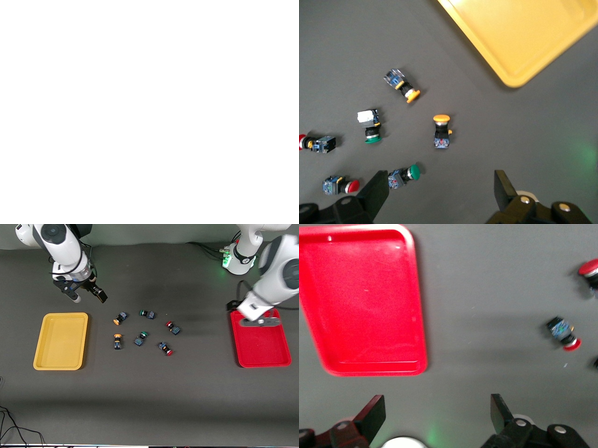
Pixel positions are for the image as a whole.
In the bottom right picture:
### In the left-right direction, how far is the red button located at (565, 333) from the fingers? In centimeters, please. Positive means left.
-26.8

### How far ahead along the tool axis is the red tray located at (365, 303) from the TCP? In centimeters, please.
26.5

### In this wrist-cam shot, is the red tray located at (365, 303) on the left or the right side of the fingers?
left

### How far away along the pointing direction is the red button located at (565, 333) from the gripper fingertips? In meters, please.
0.244

